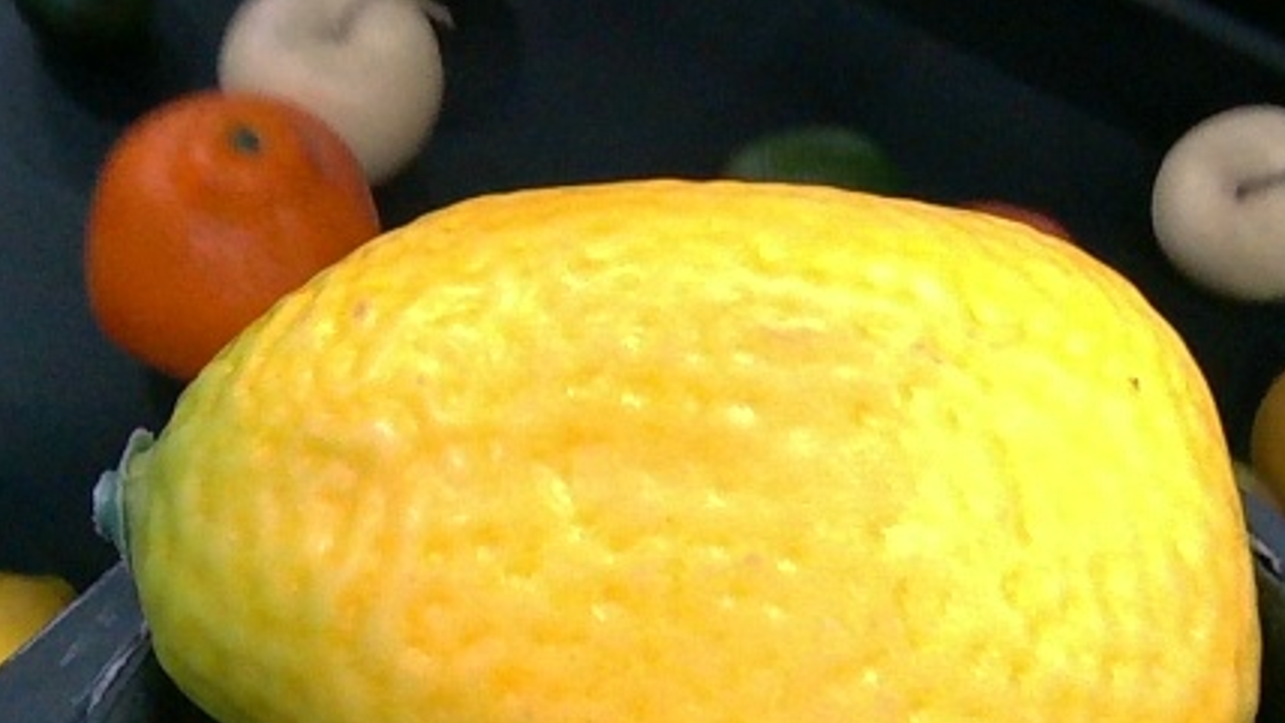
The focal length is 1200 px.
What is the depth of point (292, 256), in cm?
34.2
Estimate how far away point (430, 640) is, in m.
0.064
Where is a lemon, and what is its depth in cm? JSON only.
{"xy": [701, 565], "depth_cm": 6.5}
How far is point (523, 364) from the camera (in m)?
0.069
